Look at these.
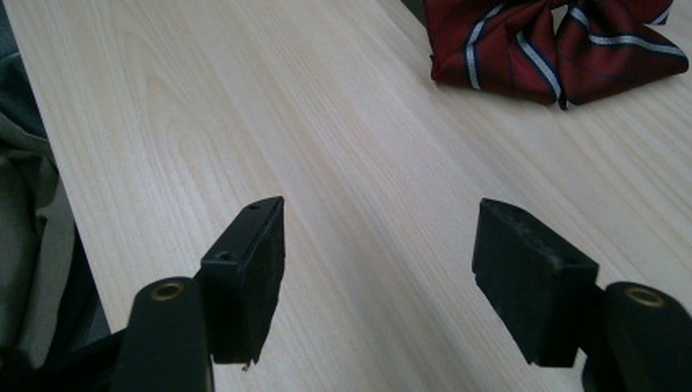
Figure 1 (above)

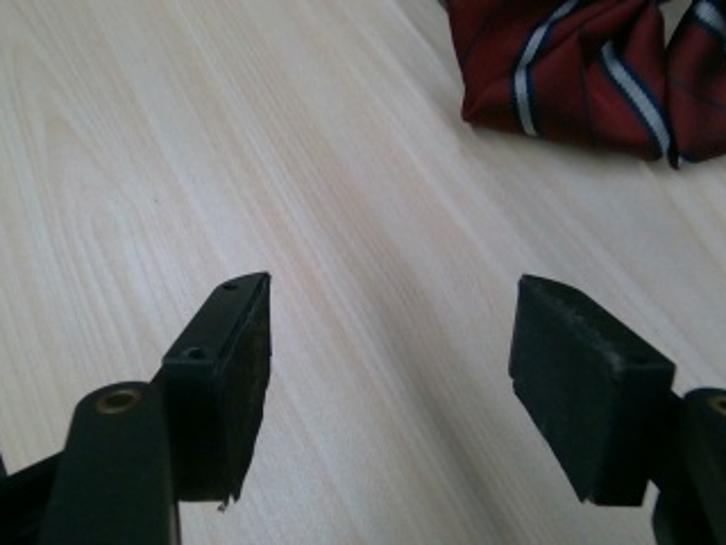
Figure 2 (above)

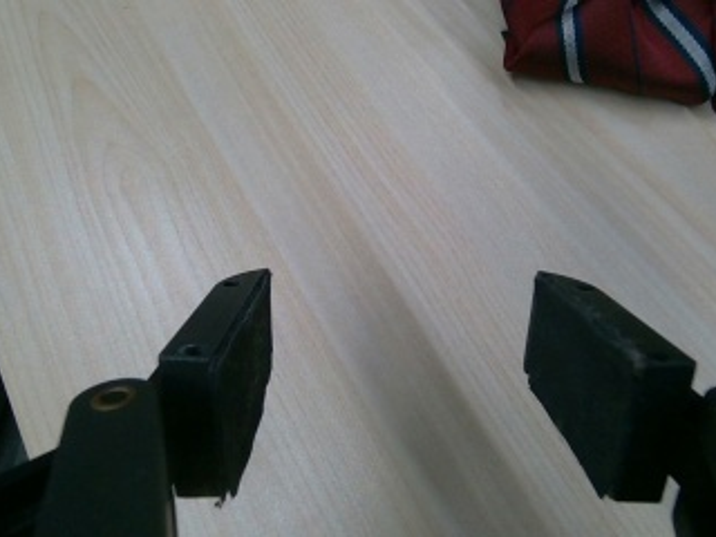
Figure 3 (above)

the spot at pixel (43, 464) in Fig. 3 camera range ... 2.5 in
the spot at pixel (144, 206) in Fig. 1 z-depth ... 7.6 in
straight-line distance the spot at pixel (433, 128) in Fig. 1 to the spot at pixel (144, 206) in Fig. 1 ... 6.5 in
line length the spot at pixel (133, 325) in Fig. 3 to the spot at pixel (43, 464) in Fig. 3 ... 4.4 in
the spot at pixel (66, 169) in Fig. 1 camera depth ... 8.0 in
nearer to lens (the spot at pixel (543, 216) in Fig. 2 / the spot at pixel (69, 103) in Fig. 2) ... the spot at pixel (543, 216) in Fig. 2
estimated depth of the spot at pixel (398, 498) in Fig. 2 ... 6.3 in
